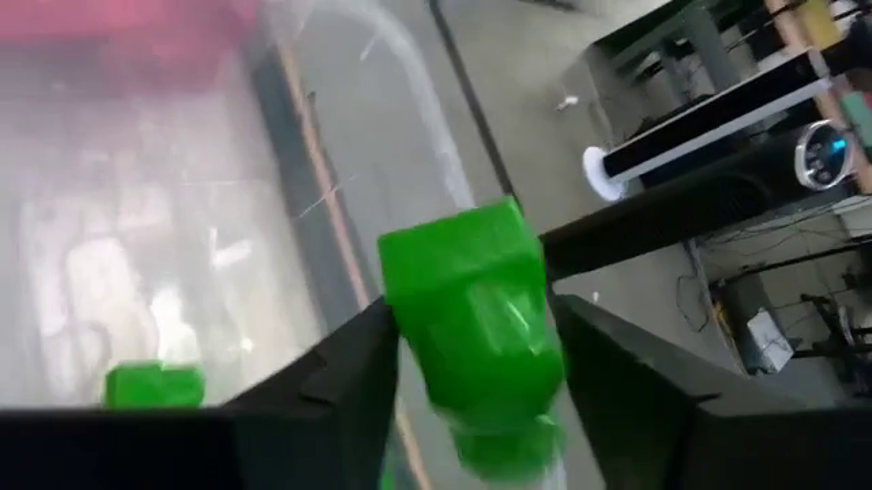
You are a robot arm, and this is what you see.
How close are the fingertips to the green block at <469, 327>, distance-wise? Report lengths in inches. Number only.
0.7
